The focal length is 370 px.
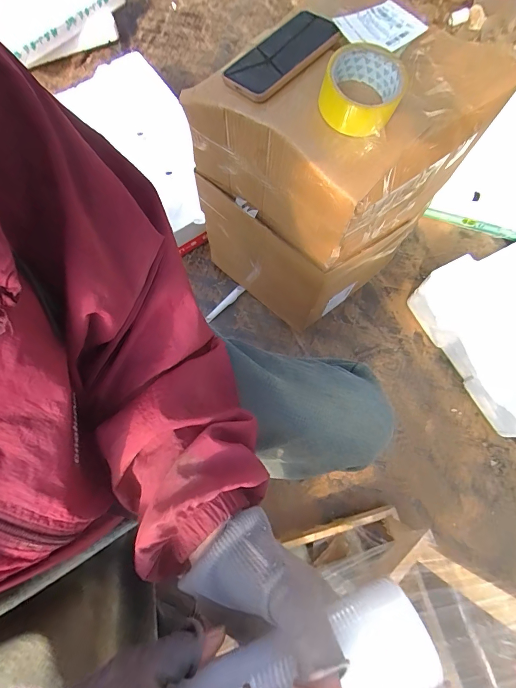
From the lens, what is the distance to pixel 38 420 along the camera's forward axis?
0.710ft

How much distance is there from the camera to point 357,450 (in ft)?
1.269

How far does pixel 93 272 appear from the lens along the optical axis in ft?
0.712

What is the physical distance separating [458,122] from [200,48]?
1.115 metres

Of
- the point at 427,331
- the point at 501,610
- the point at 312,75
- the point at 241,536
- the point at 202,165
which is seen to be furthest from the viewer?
the point at 427,331

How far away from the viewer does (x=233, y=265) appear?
0.861m

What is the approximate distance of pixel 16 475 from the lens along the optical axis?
0.688ft

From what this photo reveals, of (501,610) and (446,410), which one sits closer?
(501,610)

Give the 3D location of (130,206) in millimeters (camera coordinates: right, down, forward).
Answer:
(-83, -90, 237)

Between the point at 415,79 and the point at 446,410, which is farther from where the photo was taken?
the point at 446,410

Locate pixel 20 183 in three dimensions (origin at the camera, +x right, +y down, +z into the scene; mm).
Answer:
(-118, -79, 178)

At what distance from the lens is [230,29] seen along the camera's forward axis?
4.042 ft

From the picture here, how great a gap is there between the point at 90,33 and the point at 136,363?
1.421m

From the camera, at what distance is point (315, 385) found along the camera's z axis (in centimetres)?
40.0

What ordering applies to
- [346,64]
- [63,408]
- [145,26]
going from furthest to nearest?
[145,26] → [346,64] → [63,408]

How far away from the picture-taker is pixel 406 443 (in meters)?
0.877

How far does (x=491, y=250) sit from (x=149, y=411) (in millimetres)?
1103

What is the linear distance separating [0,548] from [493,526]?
0.929 m

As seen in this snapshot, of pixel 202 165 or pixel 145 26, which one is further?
pixel 145 26

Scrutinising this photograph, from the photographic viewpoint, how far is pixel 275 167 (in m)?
0.493

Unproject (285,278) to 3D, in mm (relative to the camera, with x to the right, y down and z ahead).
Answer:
(53, -128, 712)

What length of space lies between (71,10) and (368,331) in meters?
1.405

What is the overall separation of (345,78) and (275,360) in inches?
14.57
